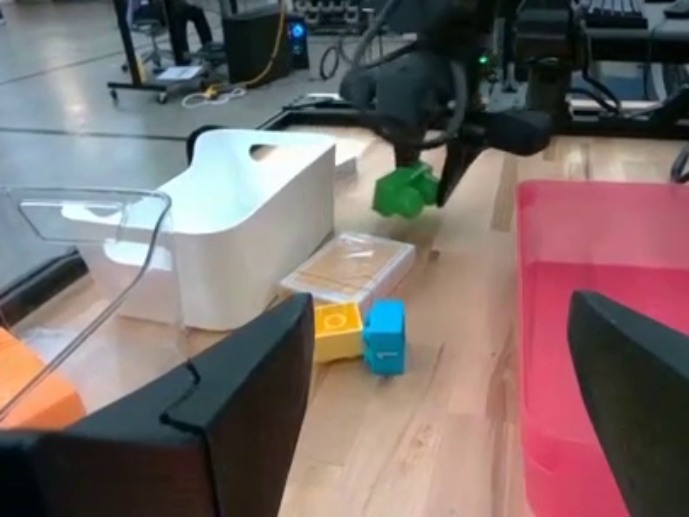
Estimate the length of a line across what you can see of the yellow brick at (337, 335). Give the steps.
Physical span ≈ 3.4 cm
Endpoints: (336, 305), (339, 358)
Apparent span = √((339 - 336)² + (358 - 305)²) = 53 px
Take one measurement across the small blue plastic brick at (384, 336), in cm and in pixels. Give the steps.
Physical span ≈ 4.5 cm
Endpoints: (384, 300), (384, 374)
Apparent span = 374 - 300 = 74 px
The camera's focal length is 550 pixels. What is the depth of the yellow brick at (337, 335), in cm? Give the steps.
Depth = focal length · physical span / apparent span = 550 · 3.4 / 53 = 35.3 cm
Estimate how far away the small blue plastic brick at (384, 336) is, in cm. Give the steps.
Depth = focal length · physical span / apparent span = 550 · 4.5 / 74 = 33.4 cm
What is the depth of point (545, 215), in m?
0.43
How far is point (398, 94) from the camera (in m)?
0.41
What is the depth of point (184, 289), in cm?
36.1
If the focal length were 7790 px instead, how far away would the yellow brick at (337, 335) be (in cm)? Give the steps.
Depth = focal length · physical span / apparent span = 7790 · 3.4 / 53 = 499.7 cm
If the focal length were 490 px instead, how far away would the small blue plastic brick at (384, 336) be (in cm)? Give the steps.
Depth = focal length · physical span / apparent span = 490 · 4.5 / 74 = 29.8 cm
